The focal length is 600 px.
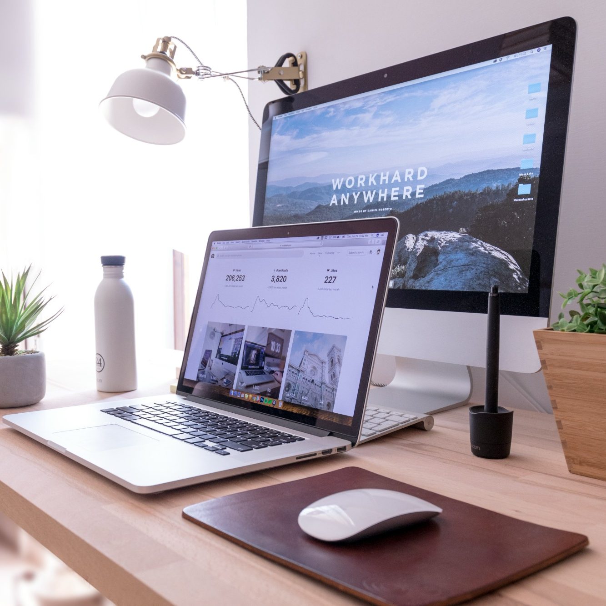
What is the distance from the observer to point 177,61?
188 cm

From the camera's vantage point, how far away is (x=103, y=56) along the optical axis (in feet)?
7.68

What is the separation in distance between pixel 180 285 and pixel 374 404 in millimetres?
1746

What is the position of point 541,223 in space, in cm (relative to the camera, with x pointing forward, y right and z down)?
(73, 29, -10)

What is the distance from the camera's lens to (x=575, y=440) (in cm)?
58

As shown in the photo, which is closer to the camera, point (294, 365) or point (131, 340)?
point (294, 365)

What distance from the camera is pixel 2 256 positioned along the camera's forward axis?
2.35m

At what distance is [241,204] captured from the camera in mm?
1765

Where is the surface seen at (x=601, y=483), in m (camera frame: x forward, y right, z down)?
(0.57, 0.28, 0.17)

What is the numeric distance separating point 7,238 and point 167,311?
2.21 ft

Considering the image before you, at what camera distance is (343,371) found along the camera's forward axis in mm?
687

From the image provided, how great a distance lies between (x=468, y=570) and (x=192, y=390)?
571mm

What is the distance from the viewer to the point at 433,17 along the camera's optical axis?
1127 millimetres

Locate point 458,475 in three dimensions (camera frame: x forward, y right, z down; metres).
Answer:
(0.60, 0.15, 0.17)

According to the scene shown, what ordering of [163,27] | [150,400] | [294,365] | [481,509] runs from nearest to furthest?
[481,509], [294,365], [150,400], [163,27]

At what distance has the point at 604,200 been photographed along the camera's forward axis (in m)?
0.90

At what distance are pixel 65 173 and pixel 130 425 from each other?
6.33ft

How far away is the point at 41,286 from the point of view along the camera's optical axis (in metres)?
2.40

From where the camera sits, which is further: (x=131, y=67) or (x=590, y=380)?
(x=131, y=67)

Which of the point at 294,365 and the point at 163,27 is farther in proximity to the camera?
the point at 163,27

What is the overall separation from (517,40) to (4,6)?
2.28 metres

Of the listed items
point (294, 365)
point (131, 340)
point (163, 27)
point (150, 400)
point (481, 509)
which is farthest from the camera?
point (163, 27)

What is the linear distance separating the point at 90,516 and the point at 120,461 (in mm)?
100
